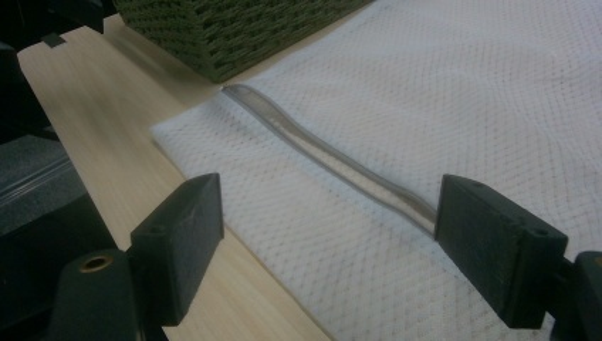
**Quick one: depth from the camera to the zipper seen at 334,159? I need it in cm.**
23.2 centimeters.

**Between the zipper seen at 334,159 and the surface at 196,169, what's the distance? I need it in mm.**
106 millimeters.

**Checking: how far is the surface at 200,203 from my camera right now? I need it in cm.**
8.1 centimeters.

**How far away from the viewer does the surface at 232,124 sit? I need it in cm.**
26.9 centimeters.

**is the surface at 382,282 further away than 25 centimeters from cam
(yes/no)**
No.

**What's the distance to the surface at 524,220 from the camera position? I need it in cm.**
7.1 centimeters.

